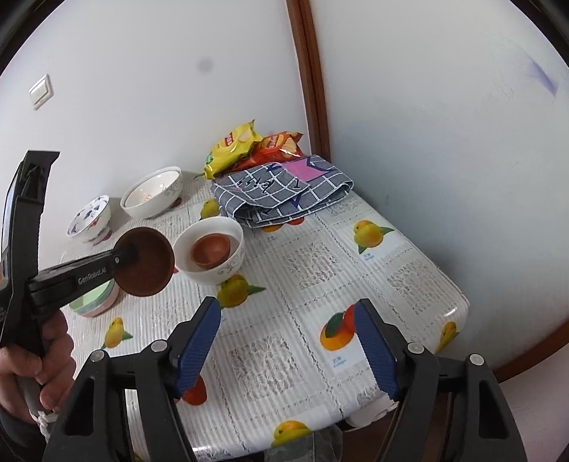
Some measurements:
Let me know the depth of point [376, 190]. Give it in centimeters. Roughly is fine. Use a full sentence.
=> The distance from the camera to point [376, 190] is 60cm.
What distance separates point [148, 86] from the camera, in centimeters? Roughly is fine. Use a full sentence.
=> Point [148, 86] appears at a camera distance of 47cm.
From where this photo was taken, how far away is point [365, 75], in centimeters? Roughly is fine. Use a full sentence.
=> Point [365, 75] has a depth from the camera of 43cm.
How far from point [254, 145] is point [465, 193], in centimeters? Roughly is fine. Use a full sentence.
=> The real-world distance between point [465, 193] and point [254, 145] is approximately 53cm.
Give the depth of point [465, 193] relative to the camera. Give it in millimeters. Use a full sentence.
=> Along the camera's viewing axis, point [465, 193] is 316mm out.
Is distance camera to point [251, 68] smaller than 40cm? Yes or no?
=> No.
